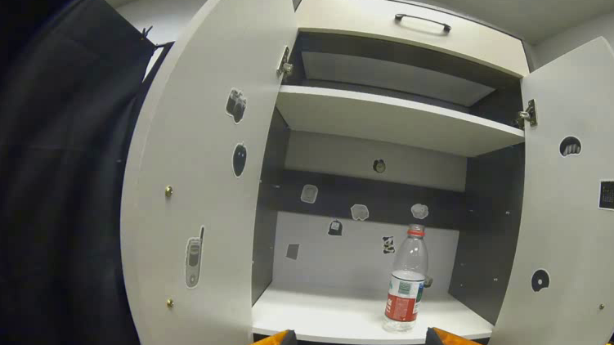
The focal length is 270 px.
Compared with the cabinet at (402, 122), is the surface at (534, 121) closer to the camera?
Yes.
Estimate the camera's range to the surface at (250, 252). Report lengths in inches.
14.5in.
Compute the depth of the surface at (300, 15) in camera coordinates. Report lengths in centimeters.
44.3cm.
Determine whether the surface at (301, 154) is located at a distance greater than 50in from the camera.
No.
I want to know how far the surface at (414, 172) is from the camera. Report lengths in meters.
0.649m.
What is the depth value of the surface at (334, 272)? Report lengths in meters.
0.616m.
